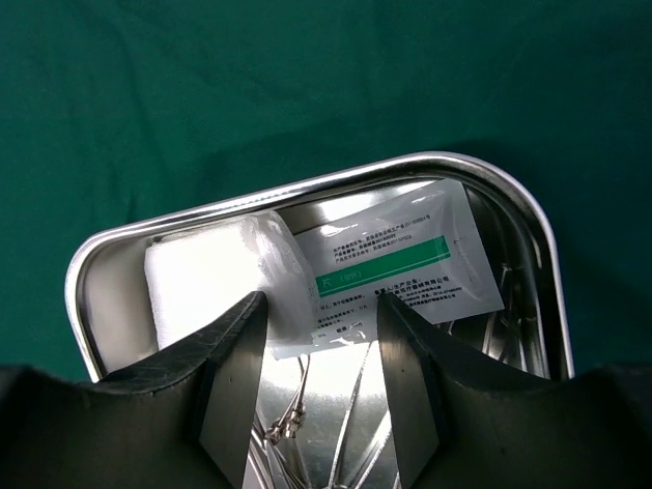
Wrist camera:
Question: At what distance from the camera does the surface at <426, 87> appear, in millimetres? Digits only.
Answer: 136

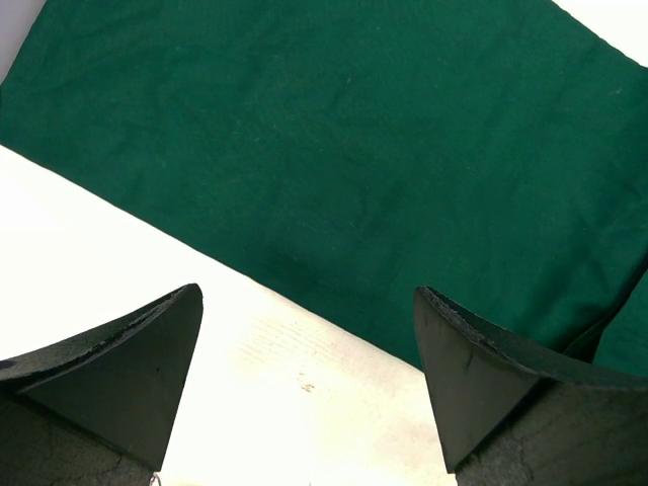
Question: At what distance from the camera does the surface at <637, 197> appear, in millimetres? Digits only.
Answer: 313

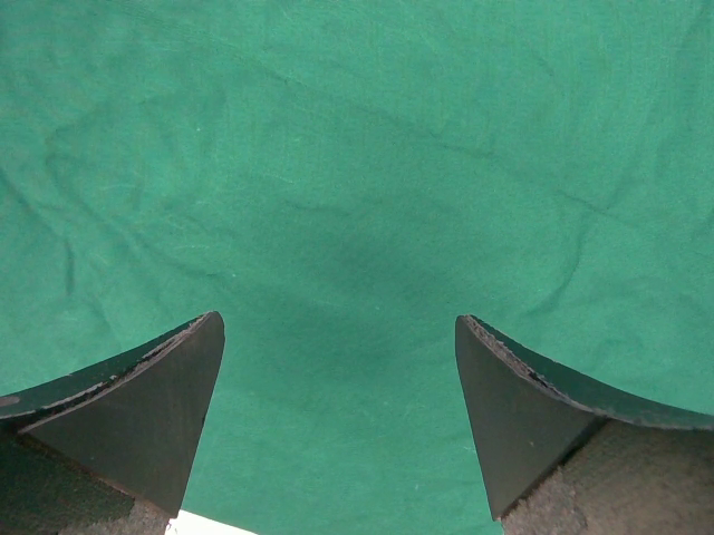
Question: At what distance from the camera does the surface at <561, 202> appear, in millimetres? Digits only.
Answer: 278

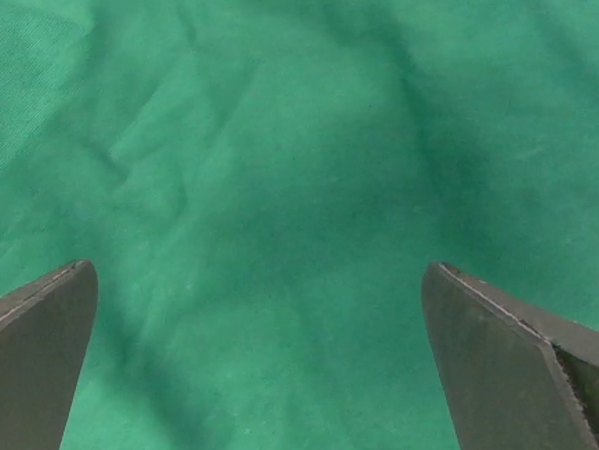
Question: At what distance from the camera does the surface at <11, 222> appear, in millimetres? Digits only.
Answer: 221

